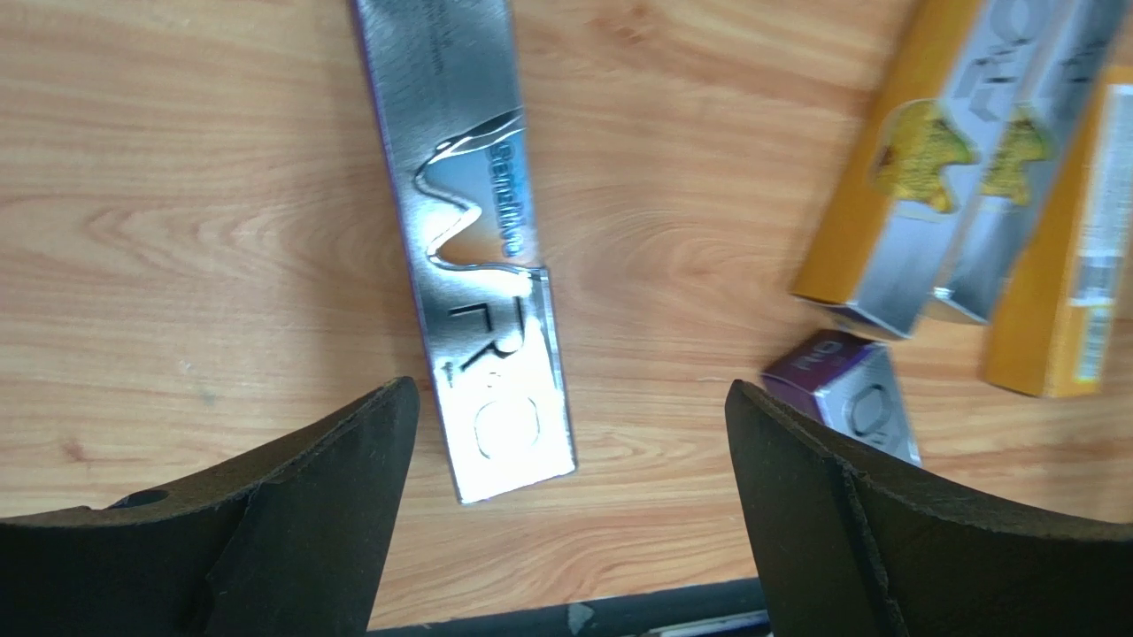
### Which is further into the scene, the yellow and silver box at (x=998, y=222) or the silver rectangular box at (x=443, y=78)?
the yellow and silver box

